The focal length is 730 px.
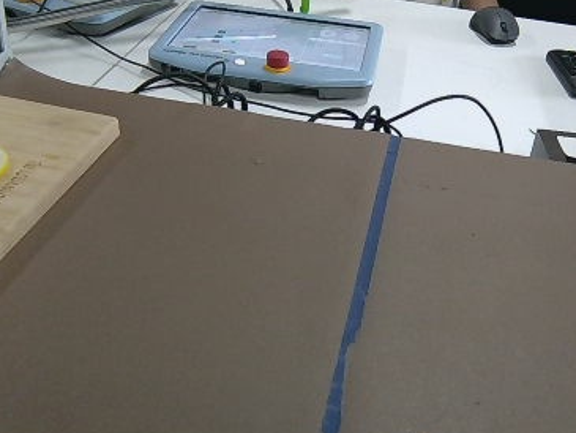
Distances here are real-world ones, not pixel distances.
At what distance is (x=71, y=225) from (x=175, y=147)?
0.126 m

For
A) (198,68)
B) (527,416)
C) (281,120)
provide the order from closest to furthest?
(527,416) < (281,120) < (198,68)

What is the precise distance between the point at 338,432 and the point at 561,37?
98.8 centimetres

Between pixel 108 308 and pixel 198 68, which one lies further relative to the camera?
pixel 198 68

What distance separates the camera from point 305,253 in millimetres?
527

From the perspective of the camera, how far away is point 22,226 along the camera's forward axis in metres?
0.520

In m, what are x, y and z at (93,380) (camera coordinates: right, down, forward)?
(-0.107, 0.090, 0.428)

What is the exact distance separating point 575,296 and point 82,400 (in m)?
0.325

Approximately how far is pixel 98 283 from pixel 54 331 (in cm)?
4.5

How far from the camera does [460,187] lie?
1.985ft

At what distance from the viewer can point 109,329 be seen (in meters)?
0.460

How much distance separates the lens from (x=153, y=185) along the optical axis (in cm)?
58.5

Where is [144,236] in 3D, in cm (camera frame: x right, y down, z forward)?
(-10.1, 1.3, 53.3)

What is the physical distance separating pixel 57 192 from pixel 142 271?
0.103 meters

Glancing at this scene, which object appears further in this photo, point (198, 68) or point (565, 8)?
point (565, 8)

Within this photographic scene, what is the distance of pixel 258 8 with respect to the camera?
1104 mm

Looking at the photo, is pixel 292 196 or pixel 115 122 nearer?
pixel 292 196

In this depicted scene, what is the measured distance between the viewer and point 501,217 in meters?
0.574

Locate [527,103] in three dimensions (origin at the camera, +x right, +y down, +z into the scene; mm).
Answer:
(331, -155, 974)

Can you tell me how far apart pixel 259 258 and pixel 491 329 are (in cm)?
16.6

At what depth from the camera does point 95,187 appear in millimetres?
579

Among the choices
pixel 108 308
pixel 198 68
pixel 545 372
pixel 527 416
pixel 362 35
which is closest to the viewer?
pixel 527 416

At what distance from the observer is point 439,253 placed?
534 millimetres
